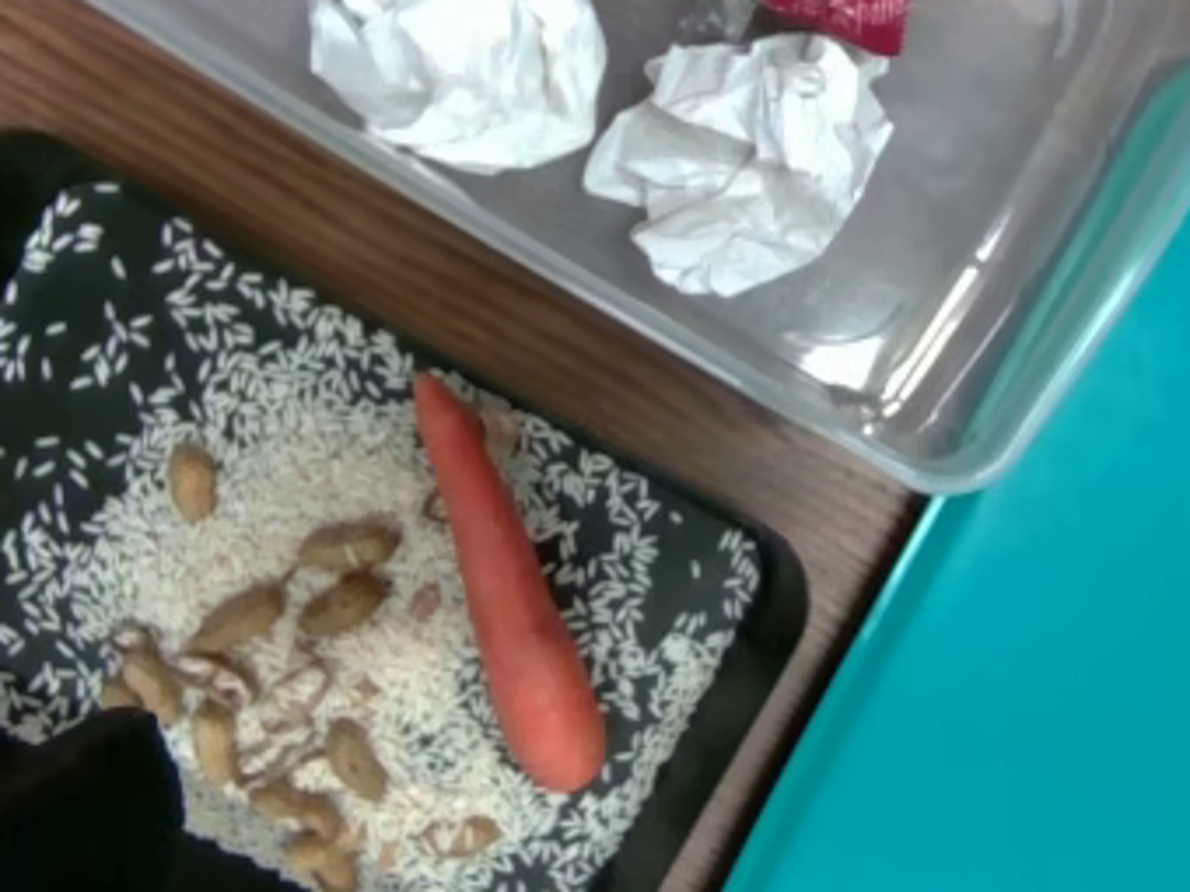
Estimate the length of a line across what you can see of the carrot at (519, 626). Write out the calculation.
True size ~ 12.6 cm
Endpoints: (437, 379), (573, 787)
Size in pixels = sqrt((573 - 437)**2 + (787 - 379)**2) = 430 px
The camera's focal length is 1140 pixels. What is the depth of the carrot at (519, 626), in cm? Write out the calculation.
Distance = focal length * true size / size in pixels = 1140 * 12.6 / 430 = 33.4 cm
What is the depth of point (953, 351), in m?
0.357
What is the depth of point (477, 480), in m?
0.331
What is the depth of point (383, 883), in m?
0.355
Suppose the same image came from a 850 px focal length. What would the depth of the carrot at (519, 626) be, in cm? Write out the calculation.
Distance = focal length * true size / size in pixels = 850 * 12.6 / 430 = 24.9 cm
